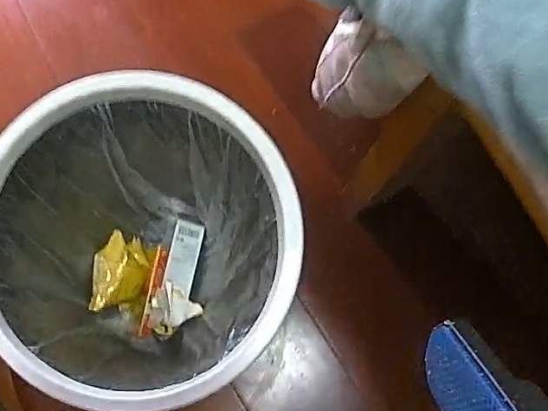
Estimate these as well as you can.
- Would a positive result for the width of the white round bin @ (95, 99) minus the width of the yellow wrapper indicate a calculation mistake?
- no
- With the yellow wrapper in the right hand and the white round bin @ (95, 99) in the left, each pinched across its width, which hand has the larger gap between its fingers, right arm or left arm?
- left arm
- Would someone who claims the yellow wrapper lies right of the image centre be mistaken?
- yes
